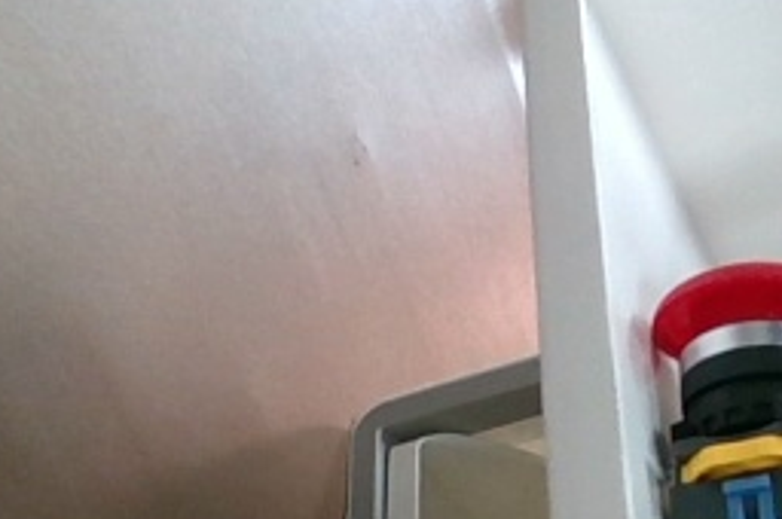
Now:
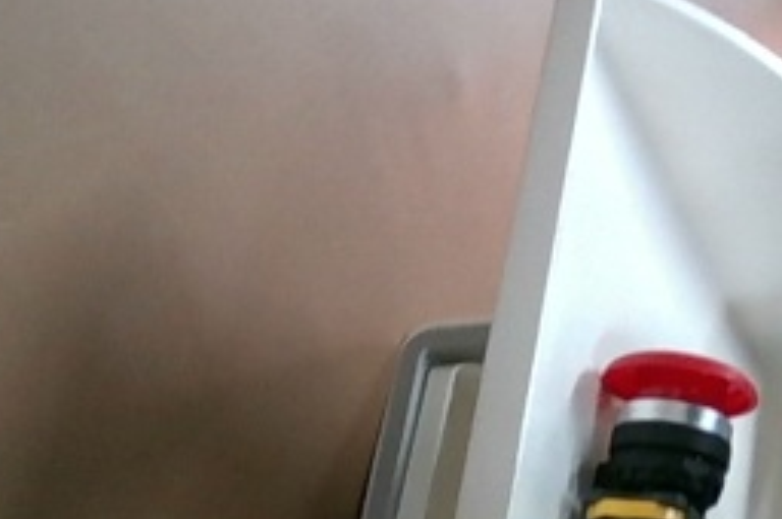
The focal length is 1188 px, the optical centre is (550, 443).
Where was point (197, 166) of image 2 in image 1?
[93, 216]
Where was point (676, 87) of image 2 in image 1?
out of view
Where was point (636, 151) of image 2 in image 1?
[621, 83]
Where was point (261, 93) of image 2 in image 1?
[154, 140]
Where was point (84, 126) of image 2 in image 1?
out of view
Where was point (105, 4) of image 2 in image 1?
out of view
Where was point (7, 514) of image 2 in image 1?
out of view
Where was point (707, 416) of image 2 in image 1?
out of view
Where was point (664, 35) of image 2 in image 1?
out of view
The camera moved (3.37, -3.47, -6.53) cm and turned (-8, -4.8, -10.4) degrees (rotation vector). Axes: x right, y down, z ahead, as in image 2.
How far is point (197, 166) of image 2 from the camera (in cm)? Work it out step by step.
Match in image 1: (93, 216)
Lens distortion: small
Corrected for the turn = (93, 216) rotated by (8, 4.8, 10.4) degrees = (251, -25)
Disparity in y = -25 − 166 = -191 px
Pixels from centre = -25 − 443 = -468 px
Depth = (focal length × move down − pixels from centre × move ahead) / disparity = (1188 × (-3.47) − (-468) × (-6.53)) / (-191) = (-4122.36 − 3056.04) / (-191) = -7178.4 / (-191) = 37.6 cm
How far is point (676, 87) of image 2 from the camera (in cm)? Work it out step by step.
Match in image 1: out of view, so can't triangulate
Estimated depth ≈ 30.9 cm
